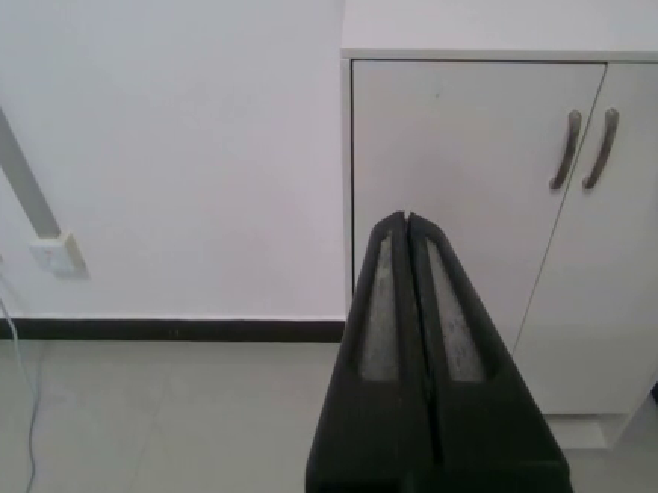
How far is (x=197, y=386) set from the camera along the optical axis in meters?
1.113

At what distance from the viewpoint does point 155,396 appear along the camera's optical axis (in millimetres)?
1101

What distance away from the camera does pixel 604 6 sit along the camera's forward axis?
570mm

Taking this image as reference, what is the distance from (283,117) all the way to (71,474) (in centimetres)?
79.4

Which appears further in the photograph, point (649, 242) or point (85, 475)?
point (85, 475)

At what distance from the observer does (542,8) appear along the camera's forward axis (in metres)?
0.562

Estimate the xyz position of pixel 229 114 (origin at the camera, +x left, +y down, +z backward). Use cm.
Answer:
(16.1, -21.6, -82.8)

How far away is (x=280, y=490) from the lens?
3.087ft

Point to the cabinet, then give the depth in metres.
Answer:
(549, 18), 0.531 metres

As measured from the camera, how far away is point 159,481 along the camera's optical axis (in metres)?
0.968

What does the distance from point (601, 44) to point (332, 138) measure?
1.504ft

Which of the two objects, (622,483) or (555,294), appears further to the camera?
(622,483)

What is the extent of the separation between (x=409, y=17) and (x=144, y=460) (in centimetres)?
93.1

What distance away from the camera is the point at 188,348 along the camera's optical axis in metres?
1.187

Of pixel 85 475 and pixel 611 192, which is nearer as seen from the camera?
pixel 611 192

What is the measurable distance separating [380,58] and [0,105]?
691 mm

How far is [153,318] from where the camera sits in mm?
1159

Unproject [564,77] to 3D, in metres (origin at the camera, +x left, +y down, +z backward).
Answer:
(-0.231, -0.166, -0.472)
